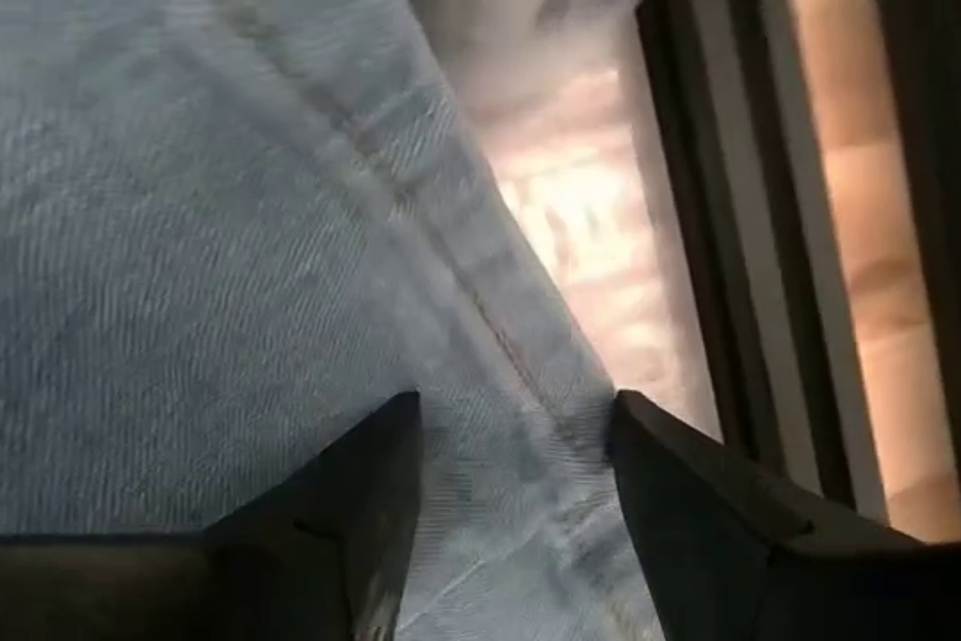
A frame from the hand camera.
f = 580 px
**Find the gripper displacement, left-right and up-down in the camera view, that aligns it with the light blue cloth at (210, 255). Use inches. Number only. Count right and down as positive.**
-2.1, -1.3

